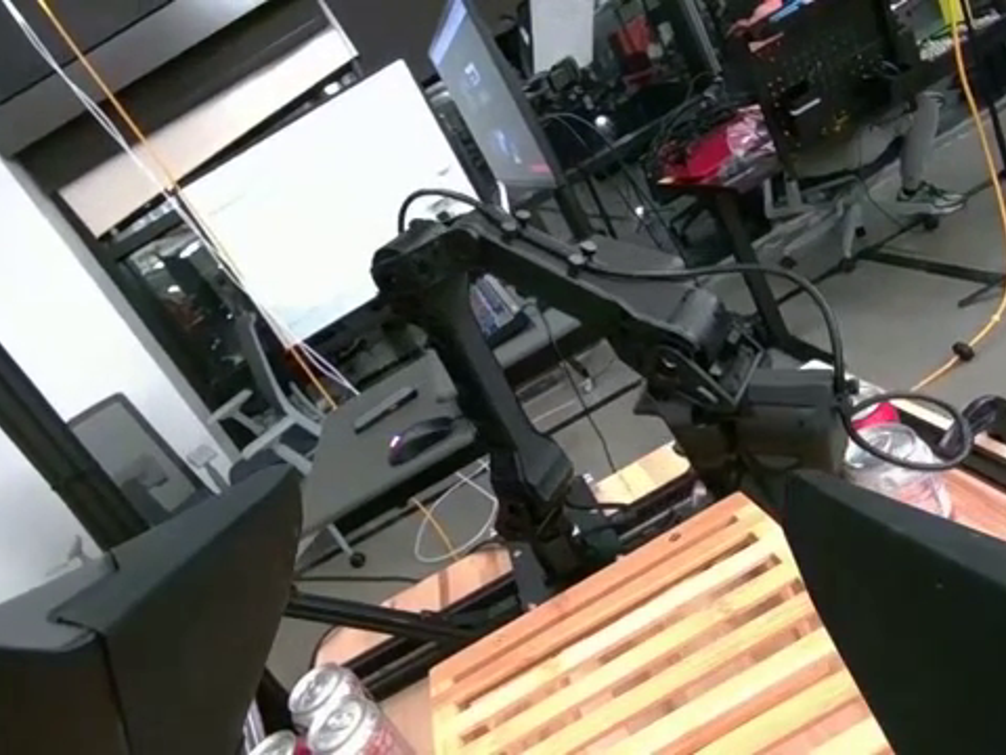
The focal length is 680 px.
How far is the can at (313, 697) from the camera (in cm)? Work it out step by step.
Real span ≈ 6.1 cm
Edge pixels: (292, 710), (352, 675)
Span in the image = sqrt((352 - 292)^2 + (710 - 675)^2) = 69 px
Depth = focal length * real span / span in the image = 680 * 6.1 / 69 = 60.1 cm
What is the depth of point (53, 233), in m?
3.26
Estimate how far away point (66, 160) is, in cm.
329.4
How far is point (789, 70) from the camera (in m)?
2.14
